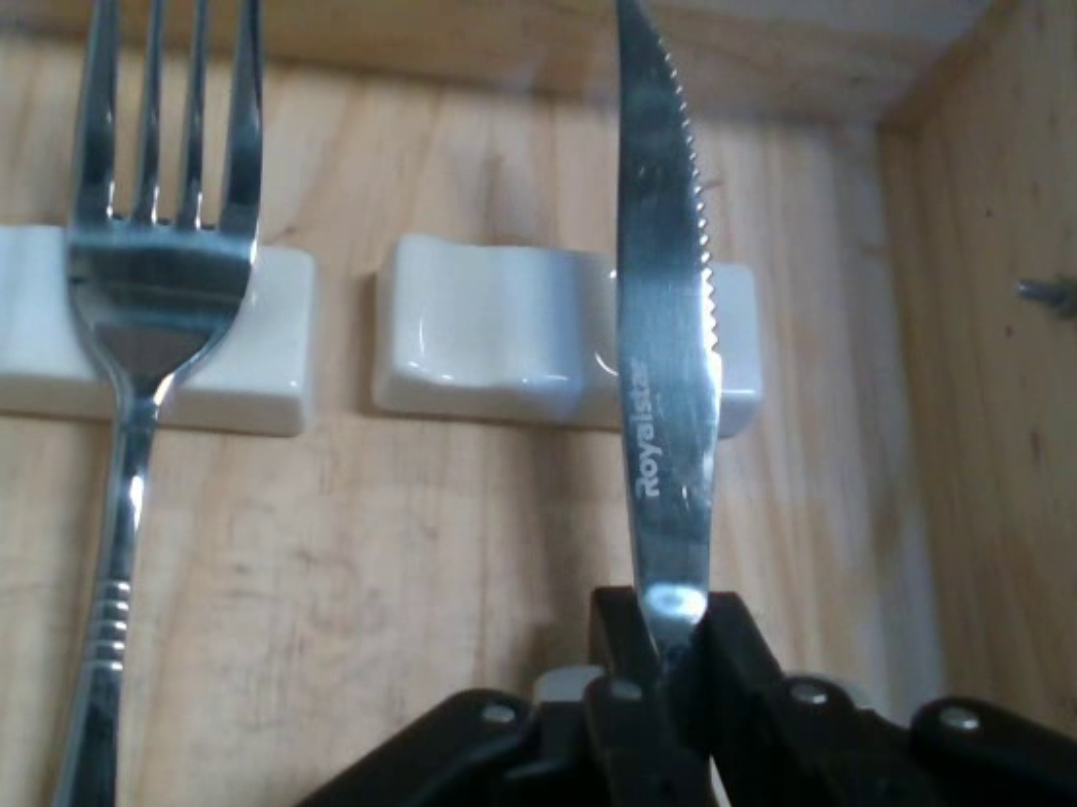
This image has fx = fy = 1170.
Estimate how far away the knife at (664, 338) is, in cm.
17.7
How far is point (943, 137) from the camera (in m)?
0.258
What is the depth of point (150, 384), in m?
0.209
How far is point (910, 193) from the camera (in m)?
0.265
